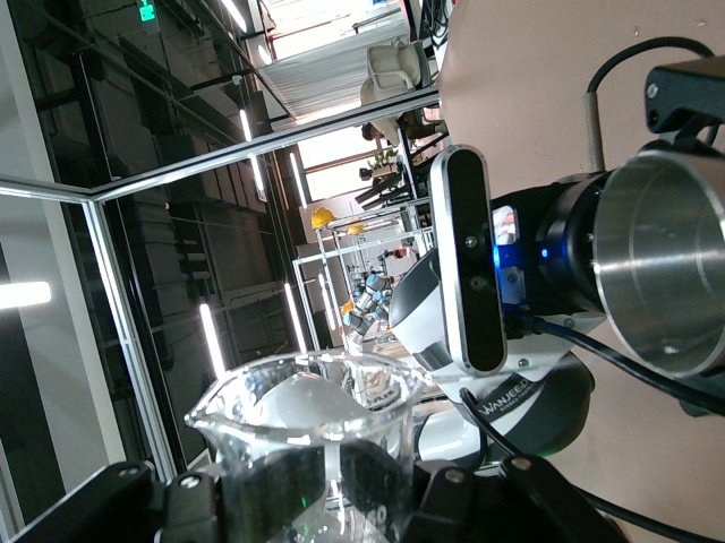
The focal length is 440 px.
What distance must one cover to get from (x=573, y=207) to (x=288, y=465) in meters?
0.147

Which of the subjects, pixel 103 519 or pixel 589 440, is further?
pixel 589 440

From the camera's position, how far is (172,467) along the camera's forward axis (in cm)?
143.2

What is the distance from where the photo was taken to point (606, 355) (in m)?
0.180

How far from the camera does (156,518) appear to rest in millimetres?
97

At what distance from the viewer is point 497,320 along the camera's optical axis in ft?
0.590

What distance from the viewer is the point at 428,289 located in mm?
255

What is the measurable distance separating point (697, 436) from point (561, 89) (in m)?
0.391

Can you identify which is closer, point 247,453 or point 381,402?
point 247,453

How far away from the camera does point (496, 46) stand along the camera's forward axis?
69.3 cm

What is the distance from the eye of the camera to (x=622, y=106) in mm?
396

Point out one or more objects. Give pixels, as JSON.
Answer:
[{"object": "beaker", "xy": [306, 436]}]

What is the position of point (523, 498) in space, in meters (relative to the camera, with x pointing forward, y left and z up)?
(0.095, -0.035, -0.049)

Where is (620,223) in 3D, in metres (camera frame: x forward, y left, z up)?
(0.172, -0.101, 0.020)

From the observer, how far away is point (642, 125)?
14.54 inches

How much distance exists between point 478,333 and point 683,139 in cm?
10.3

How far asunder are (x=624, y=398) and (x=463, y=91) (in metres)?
0.719

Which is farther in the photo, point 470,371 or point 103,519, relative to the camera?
point 470,371
